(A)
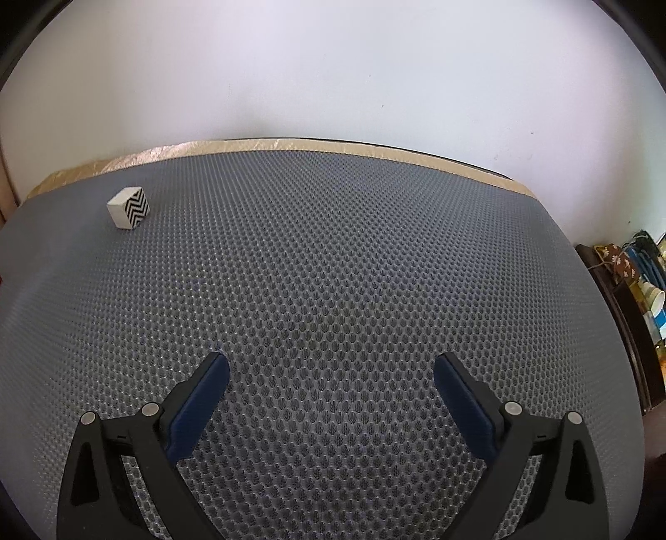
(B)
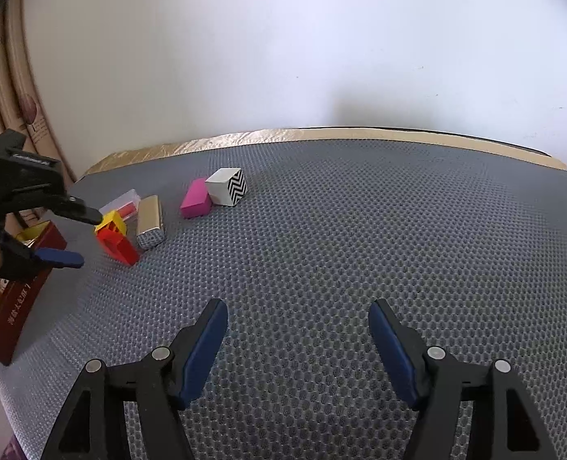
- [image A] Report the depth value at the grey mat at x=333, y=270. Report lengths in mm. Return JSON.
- {"value_mm": 172}
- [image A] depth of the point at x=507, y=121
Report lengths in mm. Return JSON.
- {"value_mm": 311}
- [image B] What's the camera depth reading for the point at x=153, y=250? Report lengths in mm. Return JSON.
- {"value_mm": 279}
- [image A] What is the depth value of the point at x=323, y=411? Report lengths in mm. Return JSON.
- {"value_mm": 114}
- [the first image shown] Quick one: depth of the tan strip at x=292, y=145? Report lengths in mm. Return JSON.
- {"value_mm": 310}
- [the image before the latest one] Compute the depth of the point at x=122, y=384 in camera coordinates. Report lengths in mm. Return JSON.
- {"value_mm": 105}
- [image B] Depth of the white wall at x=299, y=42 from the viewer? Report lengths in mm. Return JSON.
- {"value_mm": 331}
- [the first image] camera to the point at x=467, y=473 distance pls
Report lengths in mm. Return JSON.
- {"value_mm": 92}
